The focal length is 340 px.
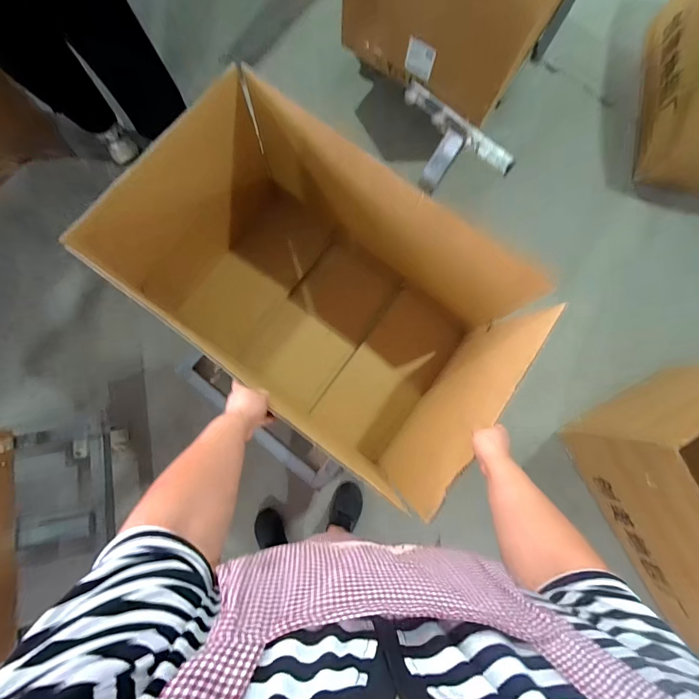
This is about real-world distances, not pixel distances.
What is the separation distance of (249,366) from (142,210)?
1.587ft

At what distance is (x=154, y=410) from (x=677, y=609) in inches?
76.00

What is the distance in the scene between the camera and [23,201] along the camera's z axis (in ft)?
4.202

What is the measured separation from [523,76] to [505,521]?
1974mm

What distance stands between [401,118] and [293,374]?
130.1cm

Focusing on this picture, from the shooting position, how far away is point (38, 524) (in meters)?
1.079

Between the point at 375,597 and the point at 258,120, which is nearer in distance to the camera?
the point at 375,597

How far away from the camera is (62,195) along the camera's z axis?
131.6 centimetres

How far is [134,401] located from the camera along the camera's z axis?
49.04 inches

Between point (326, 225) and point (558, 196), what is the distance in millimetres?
1354

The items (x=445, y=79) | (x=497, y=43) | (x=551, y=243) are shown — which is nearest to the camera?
(x=497, y=43)

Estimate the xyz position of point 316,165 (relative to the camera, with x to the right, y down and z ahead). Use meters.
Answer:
(-0.088, -0.493, 0.905)

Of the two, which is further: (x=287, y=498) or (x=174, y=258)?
(x=287, y=498)

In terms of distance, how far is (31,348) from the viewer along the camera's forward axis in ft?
4.224

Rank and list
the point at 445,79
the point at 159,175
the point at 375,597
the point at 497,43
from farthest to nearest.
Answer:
the point at 445,79, the point at 497,43, the point at 159,175, the point at 375,597

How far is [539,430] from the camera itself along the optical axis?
134.6cm

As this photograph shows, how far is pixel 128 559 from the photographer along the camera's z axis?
0.272 meters

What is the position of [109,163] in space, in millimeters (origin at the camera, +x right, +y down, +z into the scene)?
(-972, -754, 1367)

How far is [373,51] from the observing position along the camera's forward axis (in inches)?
50.32

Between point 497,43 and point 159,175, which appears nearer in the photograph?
point 159,175

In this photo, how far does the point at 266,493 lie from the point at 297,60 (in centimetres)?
183.4

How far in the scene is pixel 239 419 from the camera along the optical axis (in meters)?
0.516

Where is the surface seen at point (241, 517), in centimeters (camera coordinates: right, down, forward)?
(-36.8, 57.6, 115.7)
